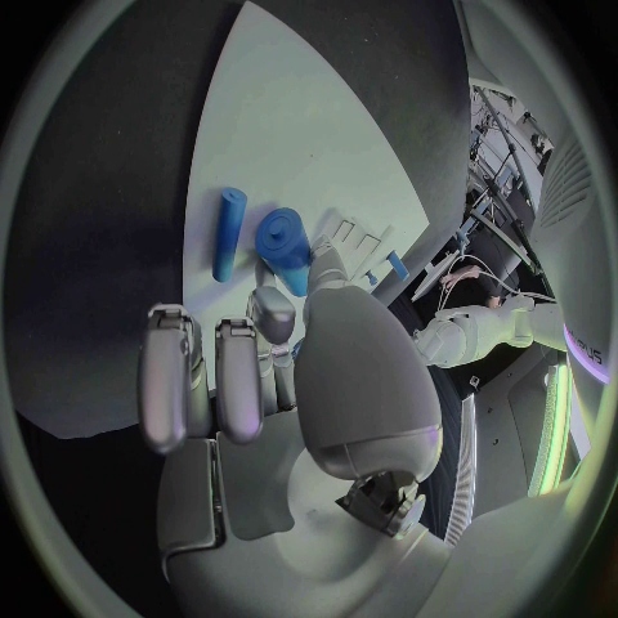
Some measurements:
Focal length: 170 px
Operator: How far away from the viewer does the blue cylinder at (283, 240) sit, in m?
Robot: Close to 0.109 m.
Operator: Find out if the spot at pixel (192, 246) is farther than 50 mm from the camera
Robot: yes
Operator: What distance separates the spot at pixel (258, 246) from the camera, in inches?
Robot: I'd say 4.4 in.
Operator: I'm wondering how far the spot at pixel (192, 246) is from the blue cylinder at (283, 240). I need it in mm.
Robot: 60 mm
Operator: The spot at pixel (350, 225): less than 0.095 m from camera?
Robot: no
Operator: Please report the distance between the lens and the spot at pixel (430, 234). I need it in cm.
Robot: The spot at pixel (430, 234) sits about 35.5 cm away.
